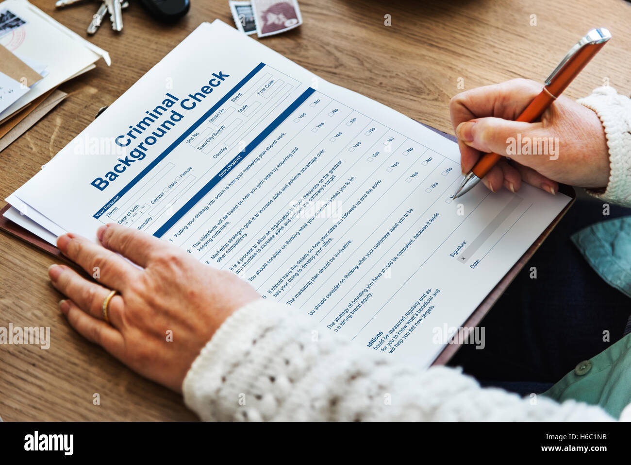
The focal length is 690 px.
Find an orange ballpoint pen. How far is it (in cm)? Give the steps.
Pixel: (544, 97)
Endpoints: (455, 197), (605, 29)
Size in the image = √((605 - 455)² + (197 - 29)²) = 225 px
Real size ≈ 13.5 cm
Depth = focal length × real size / size in the image = 690 × 13.5 / 225 = 41.4 cm
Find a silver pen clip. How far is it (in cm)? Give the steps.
Pixel: (579, 44)
Endpoints: (544, 82), (606, 27)
Size in the image = √((606 - 544)² + (82 - 27)²) = 83 px
Real size ≈ 4.6 cm
Depth = focal length × real size / size in the image = 690 × 4.6 / 83 = 38.2 cm
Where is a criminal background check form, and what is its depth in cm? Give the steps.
Pixel: (293, 195)
Endpoints: (85, 130), (517, 259)
Size in the image = √((517 - 85)² + (259 - 130)²) = 451 px
Real size ≈ 28.9 cm
Depth = focal length × real size / size in the image = 690 × 28.9 / 451 = 44.2 cm
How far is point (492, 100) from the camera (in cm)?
45.0
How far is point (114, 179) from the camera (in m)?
0.448
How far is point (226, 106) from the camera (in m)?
0.476
